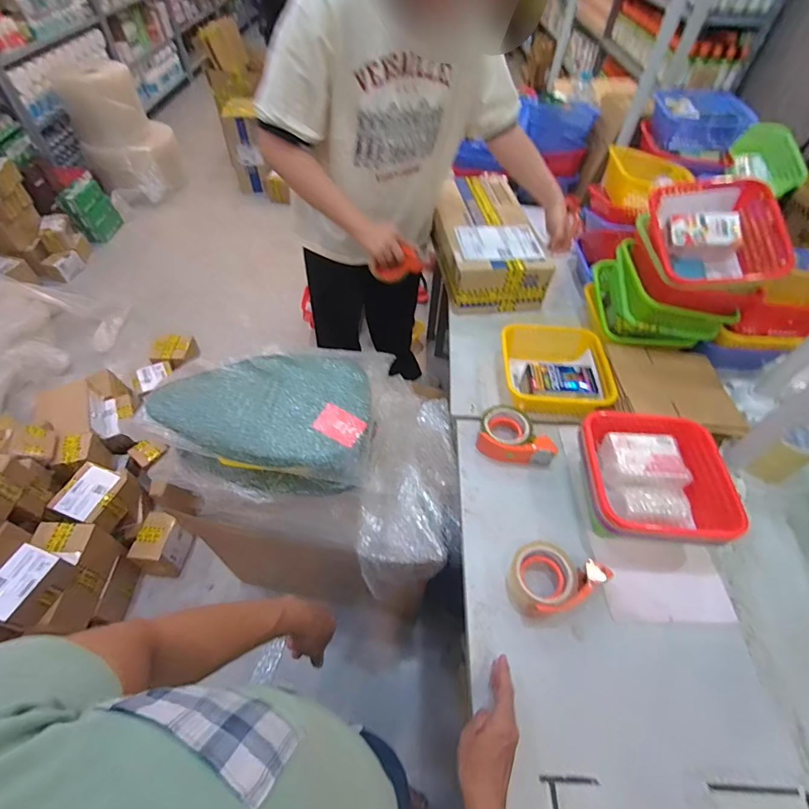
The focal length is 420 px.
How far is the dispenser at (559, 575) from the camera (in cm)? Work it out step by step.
Edges: (506, 576), (613, 576)
Real size ≈ 17.0 cm
Apparent size = 613 − 506 = 107 px
Depth = focal length × real size / apparent size = 420 × 17.0 / 107 = 66.7 cm
